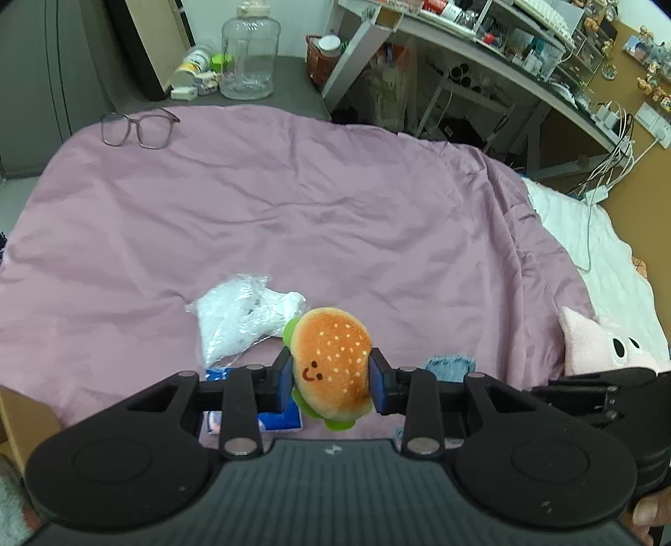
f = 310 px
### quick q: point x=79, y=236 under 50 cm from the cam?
yes

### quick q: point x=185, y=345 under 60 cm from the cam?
yes

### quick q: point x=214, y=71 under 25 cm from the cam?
no

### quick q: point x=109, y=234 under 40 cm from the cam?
yes

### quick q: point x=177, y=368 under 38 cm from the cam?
yes

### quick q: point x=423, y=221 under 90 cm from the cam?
yes

